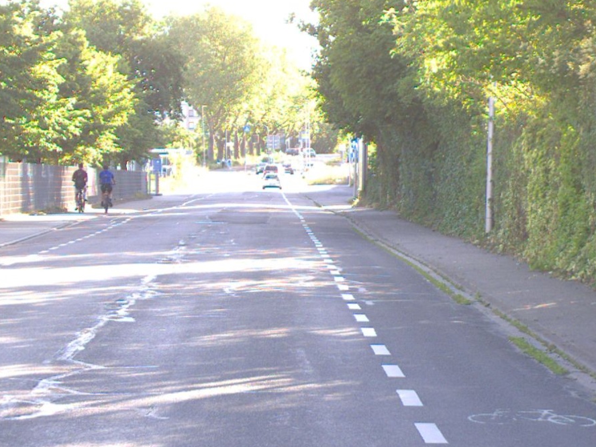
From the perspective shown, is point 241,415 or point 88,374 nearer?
point 241,415

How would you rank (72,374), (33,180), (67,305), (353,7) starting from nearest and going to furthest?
1. (72,374)
2. (67,305)
3. (353,7)
4. (33,180)

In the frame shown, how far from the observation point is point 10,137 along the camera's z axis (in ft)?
227

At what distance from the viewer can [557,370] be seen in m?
16.5

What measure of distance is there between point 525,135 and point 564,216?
6.74 m

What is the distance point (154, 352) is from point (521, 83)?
23.1 m

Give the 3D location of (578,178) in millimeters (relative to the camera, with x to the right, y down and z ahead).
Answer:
(4060, -652, 33311)

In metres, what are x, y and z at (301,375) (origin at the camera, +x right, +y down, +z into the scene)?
(0.02, 1.04, 15.89)

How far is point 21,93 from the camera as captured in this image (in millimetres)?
64249

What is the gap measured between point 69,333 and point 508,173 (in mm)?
26157

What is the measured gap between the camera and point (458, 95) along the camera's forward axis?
53.0m

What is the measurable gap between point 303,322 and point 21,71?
4307 centimetres

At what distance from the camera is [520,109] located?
42.6 m

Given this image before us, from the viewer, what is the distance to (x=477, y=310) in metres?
23.1

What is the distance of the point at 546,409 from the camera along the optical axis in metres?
14.0

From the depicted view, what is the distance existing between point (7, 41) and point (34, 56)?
1228 millimetres

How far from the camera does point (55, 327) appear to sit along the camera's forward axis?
20.1 meters

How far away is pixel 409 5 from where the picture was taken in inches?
1932

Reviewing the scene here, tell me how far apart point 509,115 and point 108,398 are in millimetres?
32258

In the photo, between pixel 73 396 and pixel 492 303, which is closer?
pixel 73 396

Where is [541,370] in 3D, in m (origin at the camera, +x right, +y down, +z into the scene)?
(1.75, 1.05, 16.51)

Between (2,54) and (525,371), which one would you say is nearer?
(525,371)

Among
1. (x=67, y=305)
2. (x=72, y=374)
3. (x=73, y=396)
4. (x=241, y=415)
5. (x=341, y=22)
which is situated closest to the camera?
(x=241, y=415)
